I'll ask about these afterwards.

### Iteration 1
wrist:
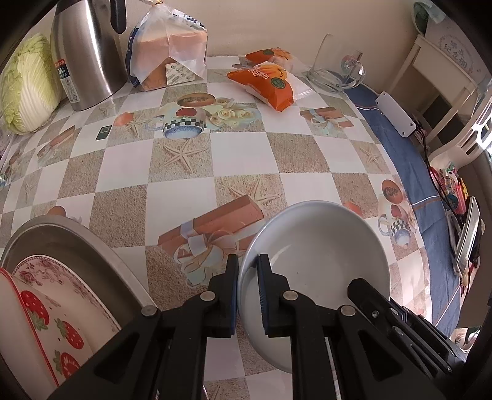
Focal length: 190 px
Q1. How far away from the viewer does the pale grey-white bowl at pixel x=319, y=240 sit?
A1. 13.8 centimeters


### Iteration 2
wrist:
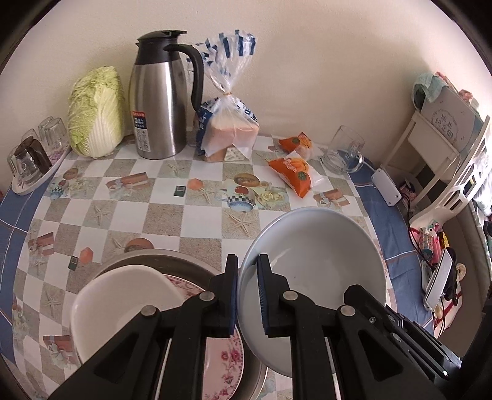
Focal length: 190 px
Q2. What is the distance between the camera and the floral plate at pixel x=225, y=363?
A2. 15.9 centimeters

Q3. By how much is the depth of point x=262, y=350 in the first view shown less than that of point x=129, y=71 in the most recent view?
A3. 21.0 centimeters

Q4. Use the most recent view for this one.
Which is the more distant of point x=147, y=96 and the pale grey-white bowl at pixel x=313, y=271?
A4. Point x=147, y=96


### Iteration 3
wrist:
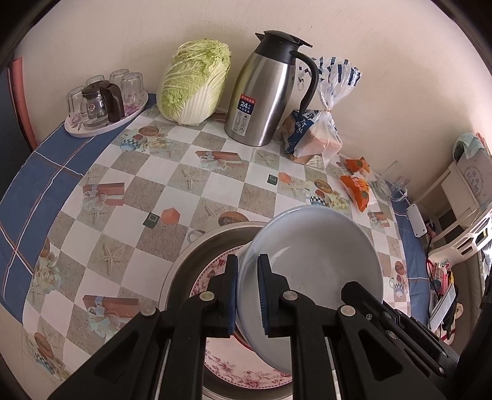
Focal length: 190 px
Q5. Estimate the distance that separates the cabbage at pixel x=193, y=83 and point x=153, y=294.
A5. 37.1 centimeters

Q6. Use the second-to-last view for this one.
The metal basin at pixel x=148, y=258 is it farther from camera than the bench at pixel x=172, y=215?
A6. No

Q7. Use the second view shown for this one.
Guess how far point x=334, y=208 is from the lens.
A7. 38.4 centimeters

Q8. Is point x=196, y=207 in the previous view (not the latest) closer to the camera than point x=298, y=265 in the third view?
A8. No

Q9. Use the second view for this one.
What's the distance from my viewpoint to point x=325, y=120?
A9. 47.4 centimeters

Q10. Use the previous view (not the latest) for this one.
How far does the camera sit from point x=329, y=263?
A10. 14.2 centimeters

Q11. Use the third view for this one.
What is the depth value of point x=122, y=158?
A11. 31.0 centimeters

